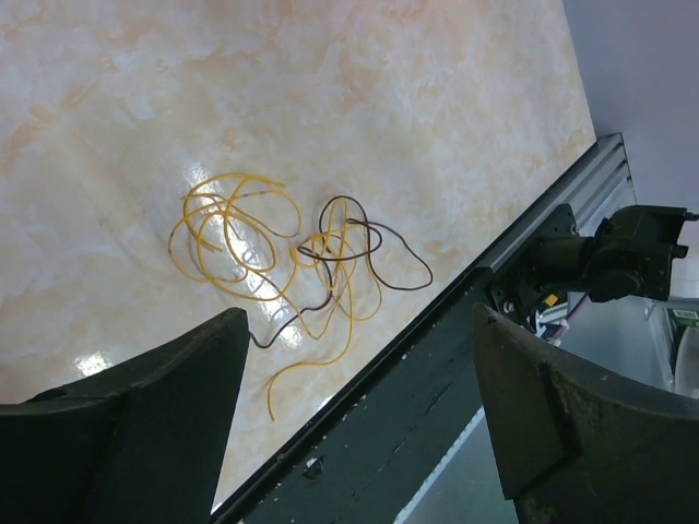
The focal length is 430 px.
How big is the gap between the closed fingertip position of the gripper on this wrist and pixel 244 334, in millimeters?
39

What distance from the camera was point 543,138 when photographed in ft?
1.74

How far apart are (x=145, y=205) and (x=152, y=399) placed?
204 millimetres

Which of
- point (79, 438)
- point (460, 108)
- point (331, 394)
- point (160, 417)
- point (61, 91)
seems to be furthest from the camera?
point (460, 108)

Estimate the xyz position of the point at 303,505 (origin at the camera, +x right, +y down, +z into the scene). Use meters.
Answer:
(-0.040, 0.185, 0.321)

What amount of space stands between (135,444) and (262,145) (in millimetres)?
255

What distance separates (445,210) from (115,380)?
14.58 inches

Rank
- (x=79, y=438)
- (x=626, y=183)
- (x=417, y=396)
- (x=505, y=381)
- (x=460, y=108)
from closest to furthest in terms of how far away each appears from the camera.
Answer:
(x=79, y=438) → (x=505, y=381) → (x=417, y=396) → (x=460, y=108) → (x=626, y=183)

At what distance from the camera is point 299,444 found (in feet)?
1.06

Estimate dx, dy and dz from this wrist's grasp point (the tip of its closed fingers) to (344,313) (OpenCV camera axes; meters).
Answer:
(-0.009, 0.022, 0.198)

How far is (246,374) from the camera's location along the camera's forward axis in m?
0.30

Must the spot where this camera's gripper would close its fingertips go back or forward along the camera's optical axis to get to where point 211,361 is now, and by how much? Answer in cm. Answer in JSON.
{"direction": "back", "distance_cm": 3.7}

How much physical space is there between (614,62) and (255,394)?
0.66 metres

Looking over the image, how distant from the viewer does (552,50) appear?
0.54 metres

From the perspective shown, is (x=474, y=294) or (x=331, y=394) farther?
(x=474, y=294)

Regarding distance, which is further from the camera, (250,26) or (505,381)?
(250,26)

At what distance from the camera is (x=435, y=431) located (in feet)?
1.33

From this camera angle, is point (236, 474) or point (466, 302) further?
point (466, 302)

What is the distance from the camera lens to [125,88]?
0.25 meters

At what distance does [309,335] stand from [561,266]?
29.5 cm

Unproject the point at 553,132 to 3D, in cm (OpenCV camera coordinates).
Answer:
(25.4, -16.7, 54.4)

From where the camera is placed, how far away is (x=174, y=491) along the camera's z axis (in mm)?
91

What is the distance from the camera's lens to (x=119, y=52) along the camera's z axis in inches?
9.70

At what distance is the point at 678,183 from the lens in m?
0.65

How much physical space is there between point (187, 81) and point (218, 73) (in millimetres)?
23

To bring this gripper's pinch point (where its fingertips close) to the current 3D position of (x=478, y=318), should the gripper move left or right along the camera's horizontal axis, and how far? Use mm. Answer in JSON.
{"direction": "right", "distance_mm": 39}

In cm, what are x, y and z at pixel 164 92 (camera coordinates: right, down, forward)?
(-11.8, -10.5, 26.1)
